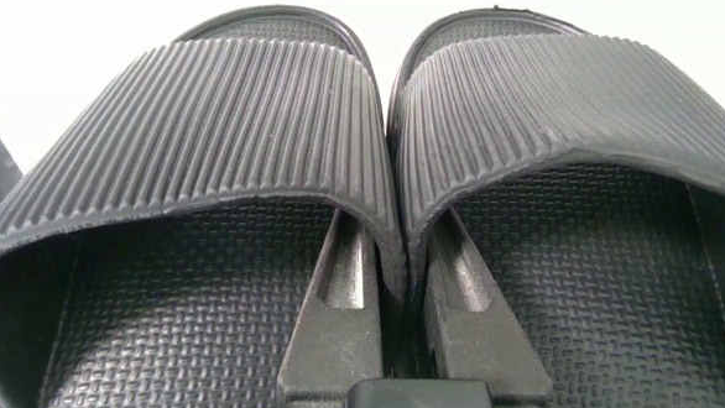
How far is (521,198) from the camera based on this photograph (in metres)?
0.12

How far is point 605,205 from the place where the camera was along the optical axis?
0.12 metres

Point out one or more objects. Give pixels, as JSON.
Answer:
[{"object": "black slippers", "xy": [217, 132]}]

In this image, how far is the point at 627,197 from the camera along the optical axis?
0.381 ft

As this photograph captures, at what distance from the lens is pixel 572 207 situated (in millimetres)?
121

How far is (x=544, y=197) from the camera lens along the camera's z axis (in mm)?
119

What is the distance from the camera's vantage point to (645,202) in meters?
0.12
